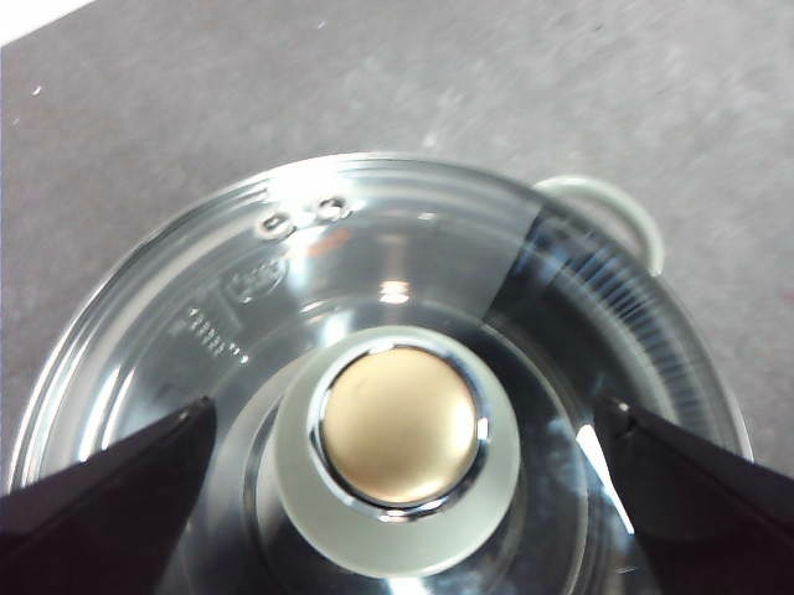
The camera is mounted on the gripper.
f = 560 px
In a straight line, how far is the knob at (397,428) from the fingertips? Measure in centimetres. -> Looks like 0.8 centimetres.
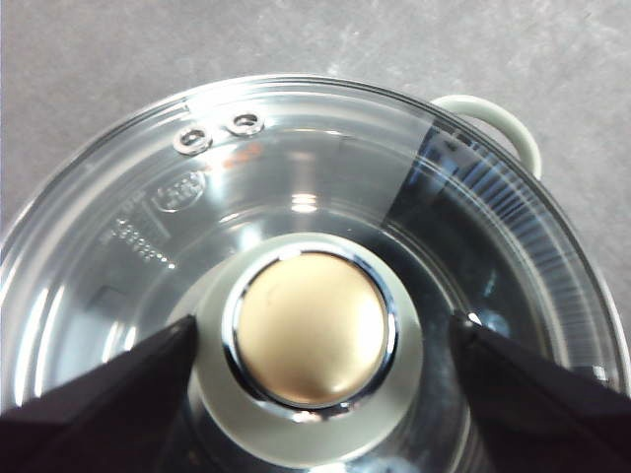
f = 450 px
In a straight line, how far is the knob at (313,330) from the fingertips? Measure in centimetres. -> Looks like 1.9 centimetres.
